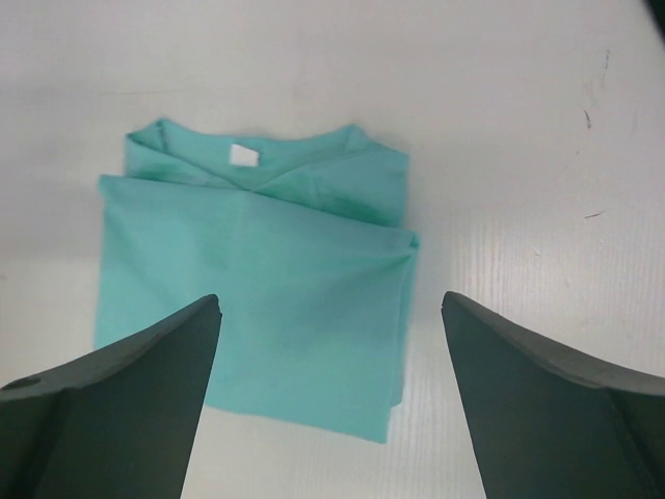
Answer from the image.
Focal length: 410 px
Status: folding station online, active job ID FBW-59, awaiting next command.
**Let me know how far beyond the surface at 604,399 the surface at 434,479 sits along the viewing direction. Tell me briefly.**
The surface at 434,479 sits 10.3 in further back.

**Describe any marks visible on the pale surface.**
The surface has a few small dark scratches or scuffs on its right side.

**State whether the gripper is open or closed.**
It is open.

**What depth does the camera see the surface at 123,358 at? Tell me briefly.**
Roughly 3.5 in.

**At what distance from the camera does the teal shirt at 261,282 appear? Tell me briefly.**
Somewhere near 12.8 in.

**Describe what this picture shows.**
A folded teal garment with a small white label lies on a pale surface, with two dark gripper fingers in the foreground.

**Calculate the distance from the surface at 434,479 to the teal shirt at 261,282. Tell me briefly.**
I'd say 8.3 in.

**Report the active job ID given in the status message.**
The active job ID is FBW-59.

